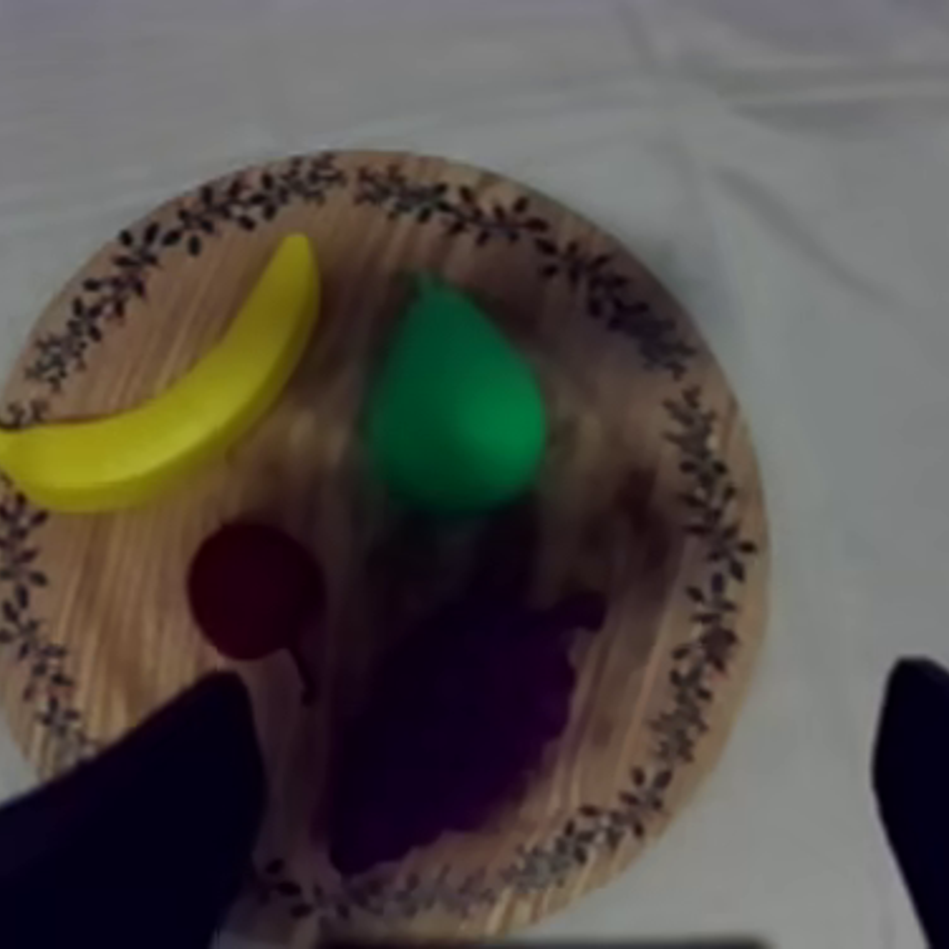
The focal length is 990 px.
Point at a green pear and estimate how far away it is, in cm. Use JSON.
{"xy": [450, 405], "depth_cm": 31.5}
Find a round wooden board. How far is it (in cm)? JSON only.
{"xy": [713, 506], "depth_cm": 37.8}
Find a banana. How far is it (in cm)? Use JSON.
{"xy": [150, 417], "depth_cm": 30.6}
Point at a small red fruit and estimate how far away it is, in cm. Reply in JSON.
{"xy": [256, 586], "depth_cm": 30.6}
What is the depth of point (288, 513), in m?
0.35
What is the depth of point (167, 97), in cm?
34.8
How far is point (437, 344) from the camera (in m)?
0.32
